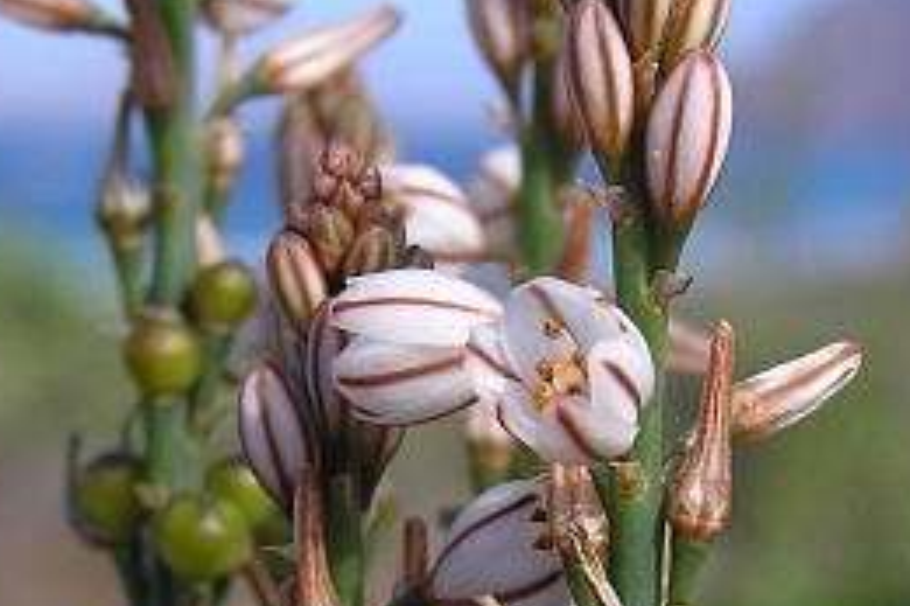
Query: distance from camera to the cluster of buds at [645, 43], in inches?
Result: The camera is 7.0 inches from the cluster of buds at [645, 43].
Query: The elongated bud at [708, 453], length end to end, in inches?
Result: 0.4 inches or so.
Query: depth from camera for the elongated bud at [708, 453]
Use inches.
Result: It's about 7.0 inches away.
